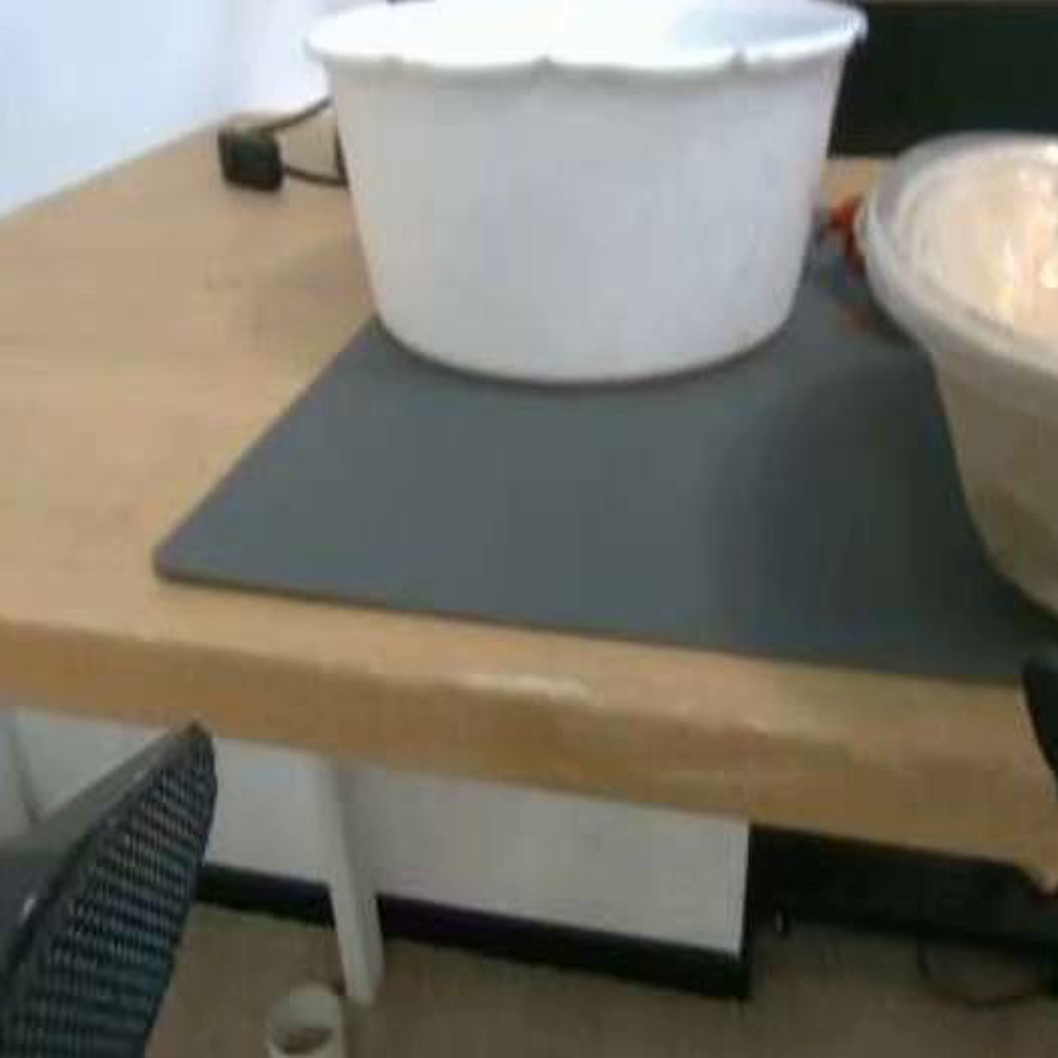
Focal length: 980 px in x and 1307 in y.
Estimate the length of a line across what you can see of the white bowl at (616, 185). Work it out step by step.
True size ~ 17.8 cm
Edge pixels: (350, 185), (817, 185)
Size in pixels = 817 - 350 = 467 px
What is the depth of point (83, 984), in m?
0.09
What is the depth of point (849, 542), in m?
0.28
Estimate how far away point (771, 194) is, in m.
0.35
